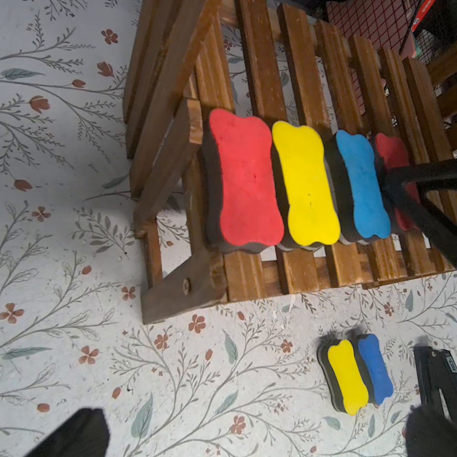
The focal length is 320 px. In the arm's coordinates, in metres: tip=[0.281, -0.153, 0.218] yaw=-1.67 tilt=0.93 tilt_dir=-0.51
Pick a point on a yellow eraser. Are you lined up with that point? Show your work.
Yellow eraser: pixel (313, 225)
Spot straight below the gripper: (134, 390)
Error right in the image ≈ 0.058 m
Error up in the image ≈ 0.085 m
Image right, in the arm's axes = (cos(yaw), sin(yaw)) = (cos(-1.67), sin(-1.67)) = (-0.099, -0.995)
Image up, in the arm's axes = (-sin(yaw), cos(yaw)) = (0.995, -0.099)
Move = error right × image right + error up × image up = 0.058 × (-0.099, -0.995) + 0.085 × (0.995, -0.099) = (0.079, -0.066) m
Target = tip + move = (0.281, -0.153) + (0.079, -0.066) = (0.360, -0.219) m
Distance to move = √(0.079² + (-0.066)²) = 0.103 m
Lined up (within 0.02 m)? 0.103 ≥ 0.02, so no
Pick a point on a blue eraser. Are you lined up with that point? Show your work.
Blue eraser: pixel (370, 359)
Spot straight below the gripper: (134, 390)
Error right in the image ≈ 0.253 m
Error up in the image ≈ 0.025 m
Image right, in the arm's axes = (cos(yaw), sin(yaw)) = (cos(-1.67), sin(-1.67)) = (-0.099, -0.995)
Image up, in the arm's axes = (-sin(yaw), cos(yaw)) = (0.995, -0.099)
Move = error right × image right + error up × image up = 0.253 × (-0.099, -0.995) + 0.025 × (0.995, -0.099) = (0.000, -0.254) m
Target = tip + move = (0.281, -0.153) + (0.000, -0.254) = (0.281, -0.407) m
Distance to move = √(0.000² + (-0.254)²) = 0.254 m
Lined up (within 0.02 m)? 0.254 ≥ 0.02, so no
